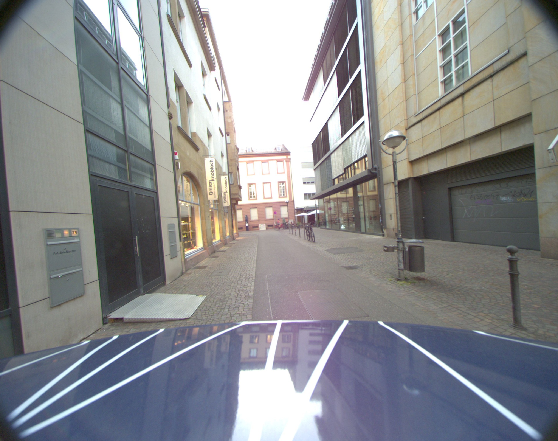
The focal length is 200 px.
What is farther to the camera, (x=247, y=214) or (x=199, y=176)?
(x=247, y=214)

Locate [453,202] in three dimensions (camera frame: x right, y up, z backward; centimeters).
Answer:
(724, 86, -818)

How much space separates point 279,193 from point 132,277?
107ft

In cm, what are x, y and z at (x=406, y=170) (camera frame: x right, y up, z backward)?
(618, 258, -962)

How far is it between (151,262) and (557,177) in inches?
393

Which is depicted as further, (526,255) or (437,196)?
(437,196)

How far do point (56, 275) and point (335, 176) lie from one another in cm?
1839

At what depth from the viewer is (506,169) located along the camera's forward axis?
623cm

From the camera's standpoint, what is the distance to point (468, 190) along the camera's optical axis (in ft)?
24.9

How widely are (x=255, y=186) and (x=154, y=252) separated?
31.4 m

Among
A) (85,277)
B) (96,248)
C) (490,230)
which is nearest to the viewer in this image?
(85,277)

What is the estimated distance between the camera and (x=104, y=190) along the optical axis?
3386 mm

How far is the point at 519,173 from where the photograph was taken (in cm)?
594

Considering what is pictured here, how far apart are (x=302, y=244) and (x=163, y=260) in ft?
29.9

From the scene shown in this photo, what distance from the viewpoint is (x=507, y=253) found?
6.29 m

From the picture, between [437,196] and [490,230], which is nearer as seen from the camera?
[490,230]

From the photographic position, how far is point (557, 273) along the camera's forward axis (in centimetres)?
452

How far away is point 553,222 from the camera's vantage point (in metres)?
4.88

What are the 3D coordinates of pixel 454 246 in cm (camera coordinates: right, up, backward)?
(723, -97, -813)

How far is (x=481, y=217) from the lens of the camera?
7195 millimetres

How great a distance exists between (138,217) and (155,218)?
20.8 inches

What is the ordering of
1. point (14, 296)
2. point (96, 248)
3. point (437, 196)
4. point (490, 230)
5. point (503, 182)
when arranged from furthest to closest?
point (437, 196), point (490, 230), point (503, 182), point (96, 248), point (14, 296)

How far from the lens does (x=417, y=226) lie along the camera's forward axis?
9.62 m
